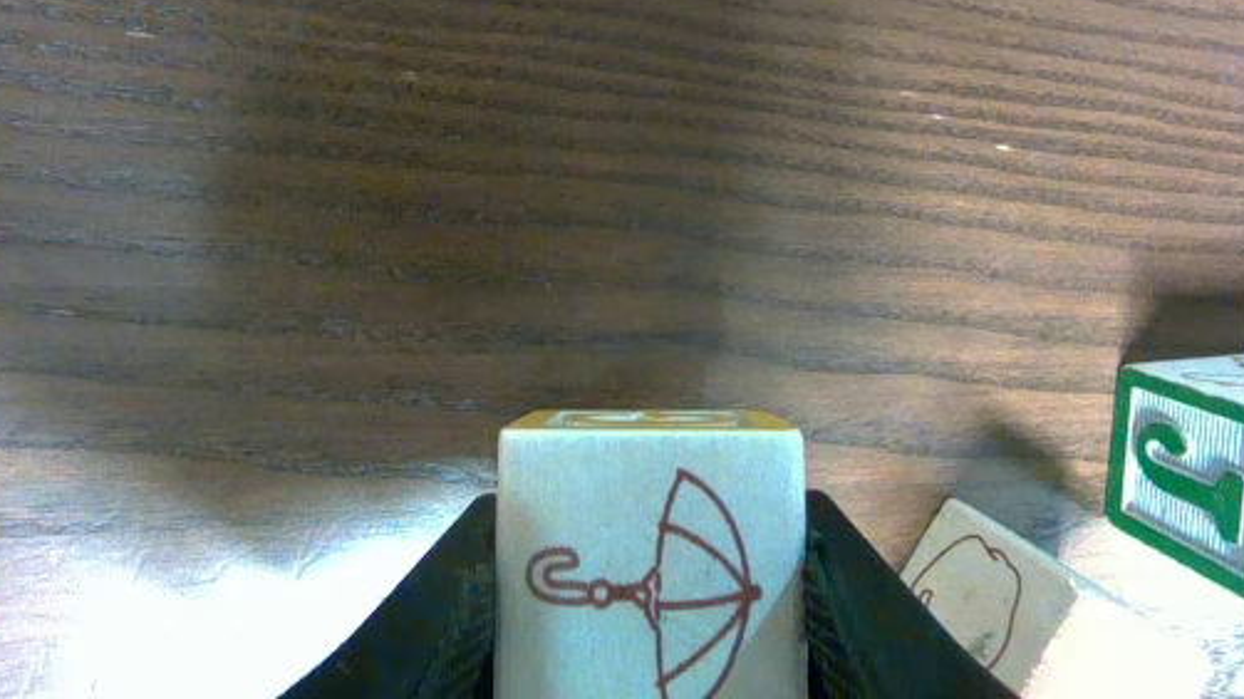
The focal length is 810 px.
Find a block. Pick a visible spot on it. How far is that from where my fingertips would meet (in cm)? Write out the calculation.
Where the fingertips would meet: at (637, 539), depth ≈ 9.5 cm
Block: at (648, 496), depth ≈ 7.8 cm
Forward = object depth − fingertip depth = 7.8 − 9.5 = -1.7 cm
Right of the fingertips ≈ 0.1 cm
Down from the fingertips ≈ -1.0 cm
Straight-line distance = √(forward² + right² + down²) = √((-1.7)² + 0.1² + (-1.0)²) = 2.0 cm
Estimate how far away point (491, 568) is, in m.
0.082
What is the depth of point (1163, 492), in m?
0.132
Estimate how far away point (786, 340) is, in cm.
12.2
